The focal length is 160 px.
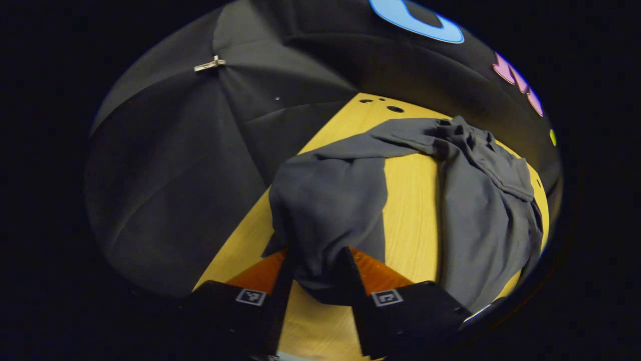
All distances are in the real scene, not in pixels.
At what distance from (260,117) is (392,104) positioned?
1.489ft

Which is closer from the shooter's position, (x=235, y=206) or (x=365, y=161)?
(x=365, y=161)

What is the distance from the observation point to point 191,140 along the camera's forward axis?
0.339 m

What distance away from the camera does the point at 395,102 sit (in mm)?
446

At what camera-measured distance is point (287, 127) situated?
22.26 inches

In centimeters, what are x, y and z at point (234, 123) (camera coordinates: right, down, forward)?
(-28.1, -22.8, 43.7)

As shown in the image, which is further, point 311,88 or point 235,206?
point 235,206

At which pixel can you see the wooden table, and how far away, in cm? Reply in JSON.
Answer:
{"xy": [410, 200], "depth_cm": 18.5}

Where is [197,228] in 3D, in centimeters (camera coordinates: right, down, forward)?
(-44.7, 18.1, 43.5)

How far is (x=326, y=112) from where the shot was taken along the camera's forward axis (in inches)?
21.97

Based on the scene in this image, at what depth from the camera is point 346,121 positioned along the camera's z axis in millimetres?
354

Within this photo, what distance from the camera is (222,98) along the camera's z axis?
1.174 feet

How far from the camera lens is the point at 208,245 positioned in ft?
1.597

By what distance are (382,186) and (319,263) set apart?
0.129 meters

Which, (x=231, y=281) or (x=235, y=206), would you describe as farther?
(x=235, y=206)

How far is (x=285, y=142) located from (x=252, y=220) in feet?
1.583

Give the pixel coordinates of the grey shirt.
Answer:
[491,215]

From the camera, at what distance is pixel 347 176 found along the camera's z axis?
0.666 ft

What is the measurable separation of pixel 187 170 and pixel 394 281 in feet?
1.792
